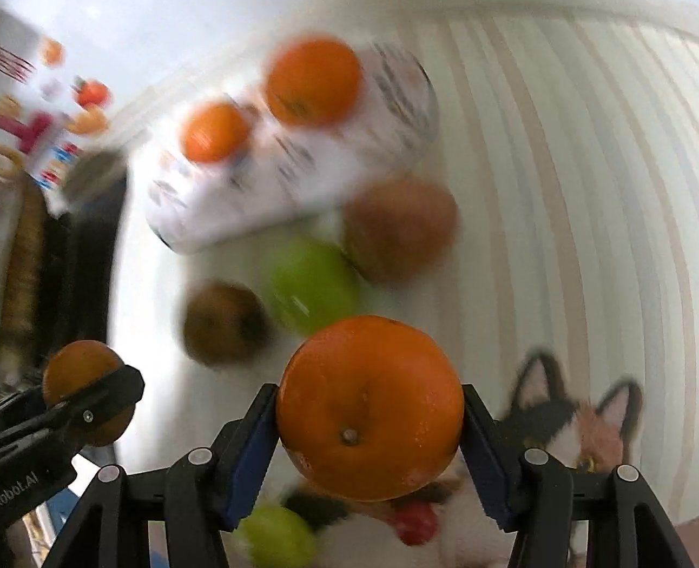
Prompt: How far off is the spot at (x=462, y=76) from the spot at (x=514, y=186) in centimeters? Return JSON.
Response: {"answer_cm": 11.7}

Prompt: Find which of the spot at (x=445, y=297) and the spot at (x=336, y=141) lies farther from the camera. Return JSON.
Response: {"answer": "spot at (x=336, y=141)"}

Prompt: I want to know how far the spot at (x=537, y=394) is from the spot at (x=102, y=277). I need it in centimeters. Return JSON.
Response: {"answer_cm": 49.1}

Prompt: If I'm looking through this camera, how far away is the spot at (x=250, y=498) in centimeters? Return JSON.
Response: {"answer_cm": 7.2}

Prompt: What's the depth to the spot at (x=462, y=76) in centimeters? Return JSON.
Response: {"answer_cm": 23.6}

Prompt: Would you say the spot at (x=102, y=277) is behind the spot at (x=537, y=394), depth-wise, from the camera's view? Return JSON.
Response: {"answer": true}

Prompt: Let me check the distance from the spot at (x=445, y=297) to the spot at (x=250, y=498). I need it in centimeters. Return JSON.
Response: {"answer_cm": 17.0}

